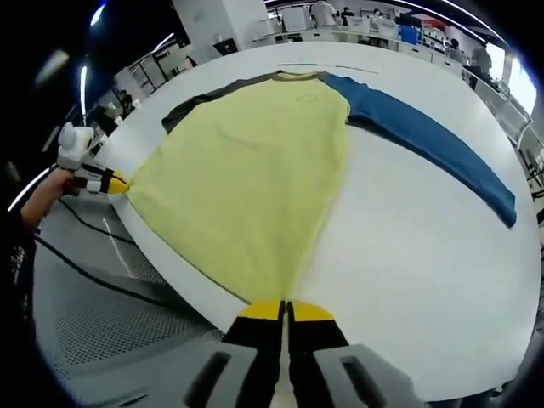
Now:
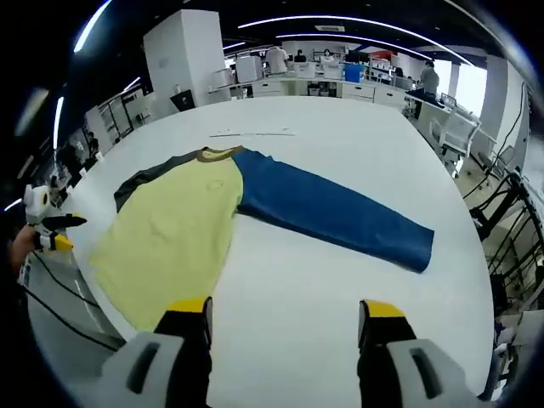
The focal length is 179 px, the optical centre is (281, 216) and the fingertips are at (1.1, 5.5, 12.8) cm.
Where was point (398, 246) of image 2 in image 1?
[497, 196]
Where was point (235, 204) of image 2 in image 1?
[344, 114]
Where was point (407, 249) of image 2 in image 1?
[503, 202]
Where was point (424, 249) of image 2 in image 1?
[511, 207]
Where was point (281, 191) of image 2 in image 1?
[390, 113]
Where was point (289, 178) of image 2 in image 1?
[394, 105]
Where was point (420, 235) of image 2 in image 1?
[507, 194]
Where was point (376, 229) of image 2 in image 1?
[480, 176]
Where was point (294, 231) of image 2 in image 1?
[413, 151]
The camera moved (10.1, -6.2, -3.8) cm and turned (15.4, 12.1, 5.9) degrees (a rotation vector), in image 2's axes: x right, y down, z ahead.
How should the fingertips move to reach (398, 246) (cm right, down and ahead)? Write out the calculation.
In image 1: (497, 196)
Lens distortion: too large to triangulate
Depth ≈ 20.6 cm
Right of the camera ≈ 16.0 cm
Down from the camera ≈ 4.0 cm
From the fingertips = (right, down, depth) - fingertips = (16.0, 4.0, 20.6) - (1.1, 5.5, 12.8) = (14.9, -1.5, 7.8) cm
Would closing now pinch that exact spot? no
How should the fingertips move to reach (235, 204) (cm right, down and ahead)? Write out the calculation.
In image 1: (344, 114)
Lens distortion: too large to triangulate
Depth ≈ 27.8 cm
Right of the camera ≈ -7.3 cm
Down from the camera ≈ -2.0 cm
From the fingertips = (right, down, depth) - fingertips = (-7.3, -2.0, 27.8) - (1.1, 5.5, 12.8) = (-8.4, -7.5, 15.0) cm
Would closing now pinch that exact spot? no
